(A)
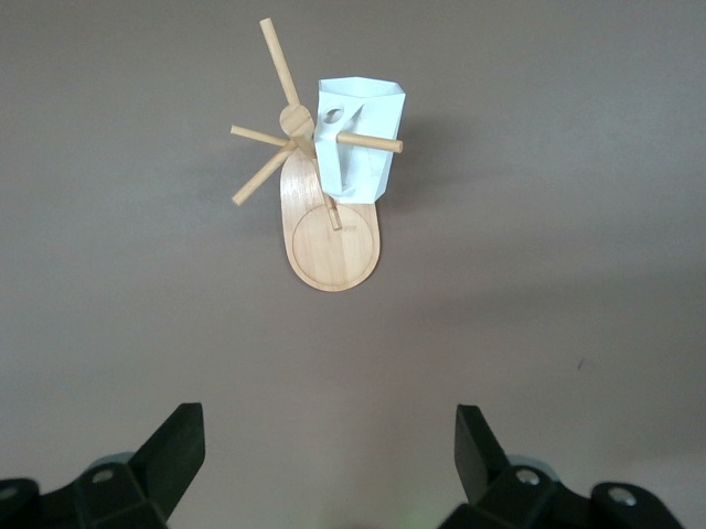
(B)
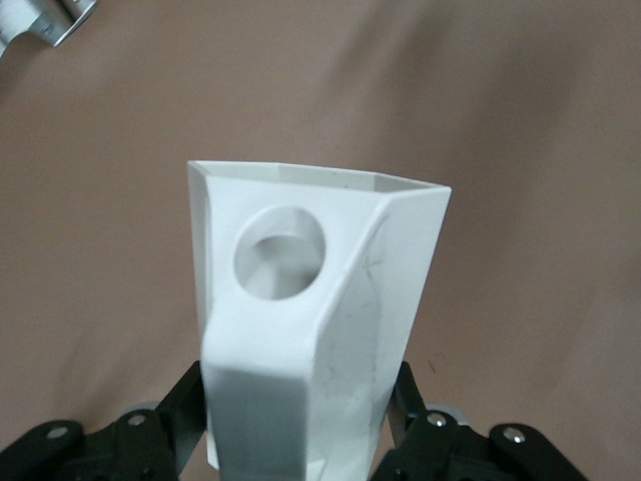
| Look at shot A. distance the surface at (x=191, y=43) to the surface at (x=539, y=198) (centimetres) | 55 |
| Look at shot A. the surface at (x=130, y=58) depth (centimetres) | 60 |
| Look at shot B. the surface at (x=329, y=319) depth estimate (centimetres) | 11 |
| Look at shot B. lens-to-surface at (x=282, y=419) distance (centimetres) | 11 |
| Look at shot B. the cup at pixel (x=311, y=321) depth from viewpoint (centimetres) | 11 |
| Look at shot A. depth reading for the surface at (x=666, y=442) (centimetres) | 68 |
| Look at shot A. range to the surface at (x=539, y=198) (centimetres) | 63 |
